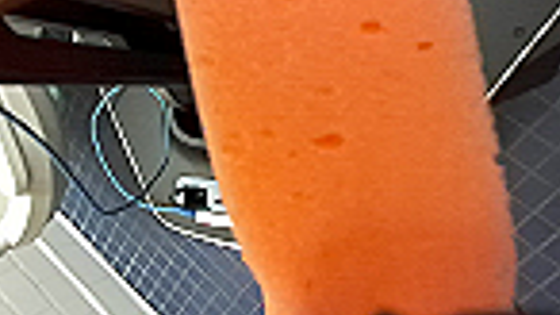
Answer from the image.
Query: I wonder if point (x=124, y=251) is further away from the camera than point (x=538, y=13). (yes/no)
Result: Yes.
Query: Tell me whether point (x=538, y=147) is closer to the camera than point (x=546, y=1). (yes/no)
Result: No.
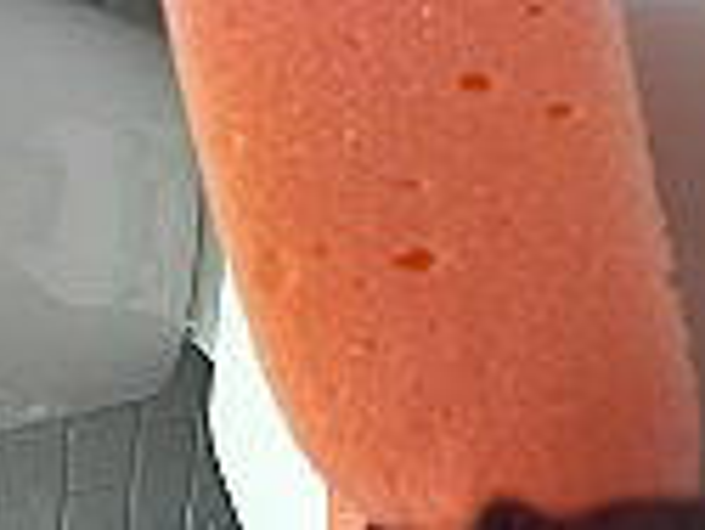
Query: I wonder if point (x=59, y=194) is further away from the camera than point (x=47, y=498). (yes/no)
Result: No.
Query: Tell me whether point (x=109, y=436) is closer to the camera than point (x=104, y=194). (yes/no)
Result: No.
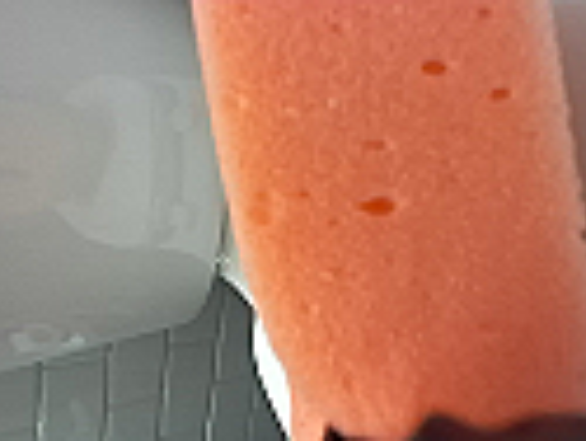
Query: I wonder if point (x=246, y=321) is further away from the camera than point (x=67, y=382). (yes/no)
Result: Yes.
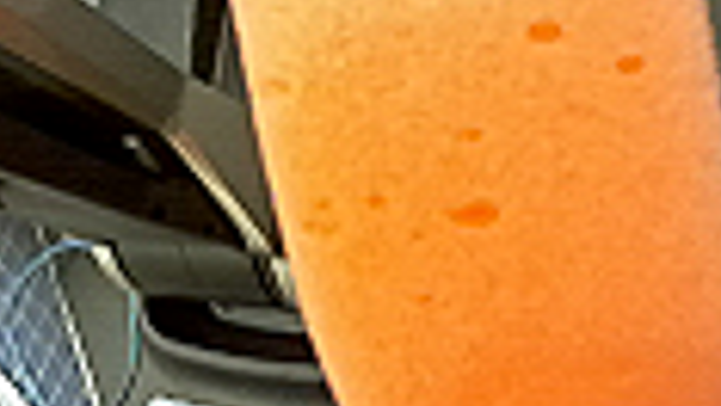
Query: I wonder if point (x=292, y=384) is further away from the camera than point (x=200, y=15). (yes/no)
Result: No.
